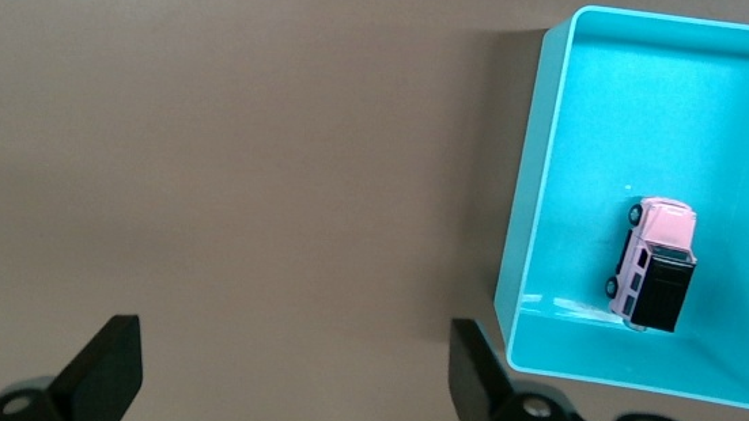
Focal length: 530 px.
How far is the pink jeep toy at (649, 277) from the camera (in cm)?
52.2
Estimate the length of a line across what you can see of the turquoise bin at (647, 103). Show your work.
Actual size ≈ 31.8 cm
Opposite edges: (626, 385), (674, 16)
Size in pixels = √((674 - 626)² + (385 - 16)²) = 372 px
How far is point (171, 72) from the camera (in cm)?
55.4
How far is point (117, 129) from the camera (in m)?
0.57
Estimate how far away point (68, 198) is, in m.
0.58
